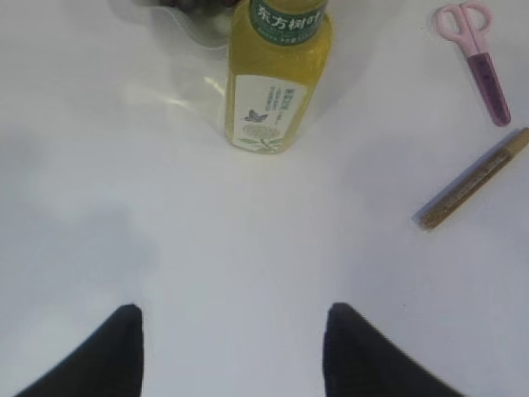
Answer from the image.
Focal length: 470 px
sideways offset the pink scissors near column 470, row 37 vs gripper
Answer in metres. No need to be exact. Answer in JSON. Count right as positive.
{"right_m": 0.22}

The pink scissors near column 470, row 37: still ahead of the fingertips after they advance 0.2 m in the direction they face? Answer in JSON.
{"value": true}

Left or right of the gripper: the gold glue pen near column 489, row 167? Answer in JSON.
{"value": "right"}

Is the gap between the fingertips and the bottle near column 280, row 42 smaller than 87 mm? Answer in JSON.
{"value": false}

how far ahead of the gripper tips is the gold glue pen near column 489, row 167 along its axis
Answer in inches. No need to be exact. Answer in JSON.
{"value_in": 11}

